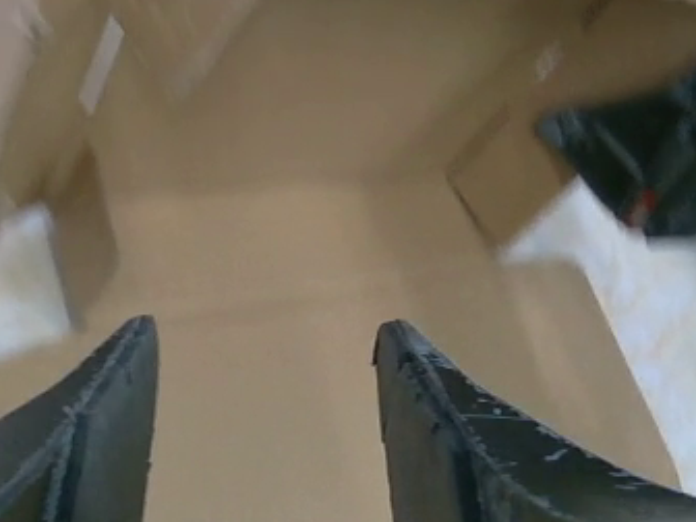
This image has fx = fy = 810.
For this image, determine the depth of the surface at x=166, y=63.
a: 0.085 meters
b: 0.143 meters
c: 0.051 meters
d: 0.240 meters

d

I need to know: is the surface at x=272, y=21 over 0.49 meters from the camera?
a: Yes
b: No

b

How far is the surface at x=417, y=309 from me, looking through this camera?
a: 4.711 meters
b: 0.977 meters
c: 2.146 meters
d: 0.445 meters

d

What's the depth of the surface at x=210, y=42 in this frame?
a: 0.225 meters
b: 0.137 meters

a

